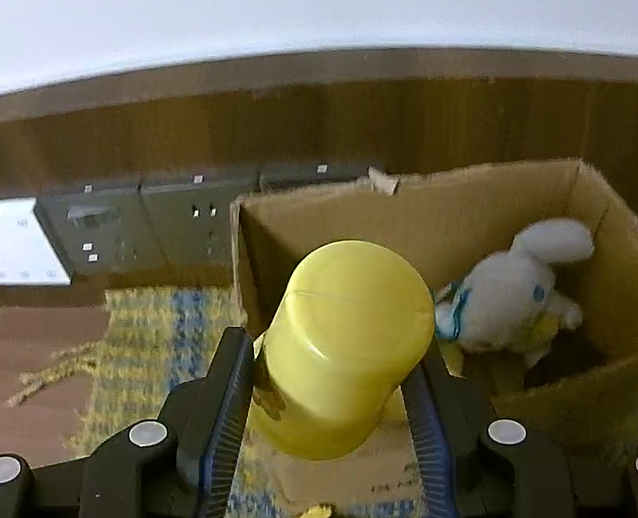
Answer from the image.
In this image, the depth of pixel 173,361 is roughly 374 mm.
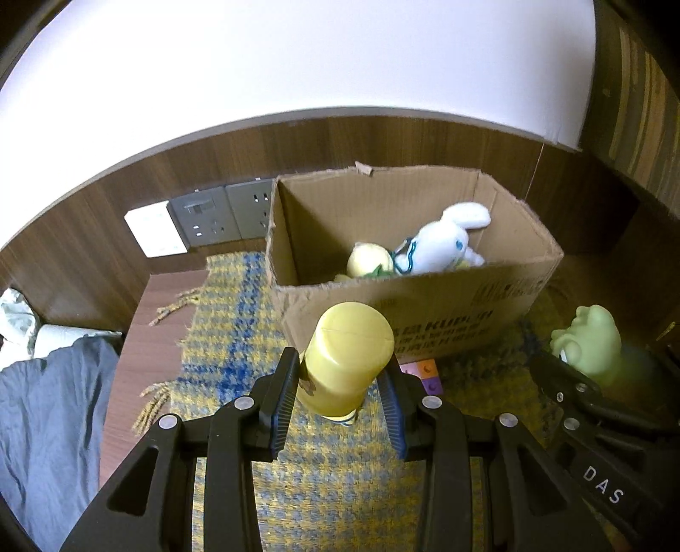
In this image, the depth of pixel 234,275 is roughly 347 mm.
